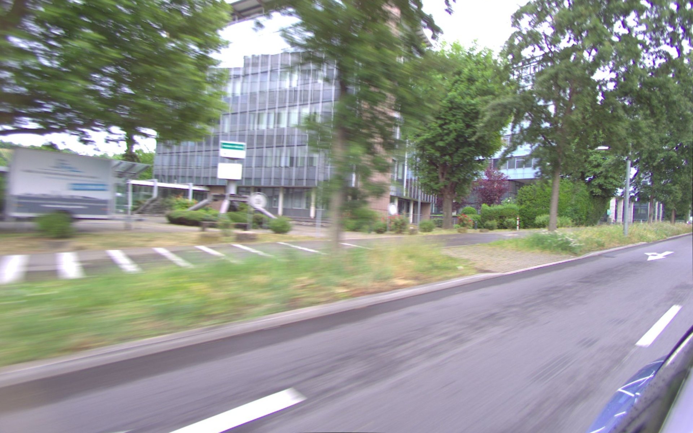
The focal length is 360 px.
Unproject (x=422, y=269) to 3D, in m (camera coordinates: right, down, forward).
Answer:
(1.74, 1.19, 7.75)

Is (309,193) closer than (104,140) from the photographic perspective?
Yes

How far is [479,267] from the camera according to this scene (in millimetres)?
9479

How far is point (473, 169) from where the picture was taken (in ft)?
82.3

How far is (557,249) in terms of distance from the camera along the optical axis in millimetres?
13732

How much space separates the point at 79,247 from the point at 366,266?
7505mm

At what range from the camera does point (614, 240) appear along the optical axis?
16.3 meters

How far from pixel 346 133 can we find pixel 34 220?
29.1 ft

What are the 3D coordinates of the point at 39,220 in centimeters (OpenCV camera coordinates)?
(-803, 20, 951)

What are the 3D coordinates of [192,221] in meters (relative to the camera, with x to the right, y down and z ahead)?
(-8.53, 0.48, 20.47)

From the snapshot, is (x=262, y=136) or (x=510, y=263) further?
(x=262, y=136)

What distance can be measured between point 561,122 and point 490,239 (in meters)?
5.68

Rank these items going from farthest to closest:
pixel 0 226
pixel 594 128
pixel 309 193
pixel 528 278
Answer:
pixel 594 128 > pixel 0 226 > pixel 528 278 > pixel 309 193

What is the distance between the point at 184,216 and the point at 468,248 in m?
15.6

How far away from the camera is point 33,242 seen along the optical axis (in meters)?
9.16

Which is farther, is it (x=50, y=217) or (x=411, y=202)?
(x=411, y=202)

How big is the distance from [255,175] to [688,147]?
35.3 m

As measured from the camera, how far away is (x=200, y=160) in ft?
130

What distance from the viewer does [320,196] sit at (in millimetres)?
8041

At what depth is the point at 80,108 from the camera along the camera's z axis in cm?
883

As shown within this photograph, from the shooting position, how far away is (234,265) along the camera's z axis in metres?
5.92

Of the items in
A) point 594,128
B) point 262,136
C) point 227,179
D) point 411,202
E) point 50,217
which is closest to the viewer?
point 50,217

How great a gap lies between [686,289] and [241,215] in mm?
19039
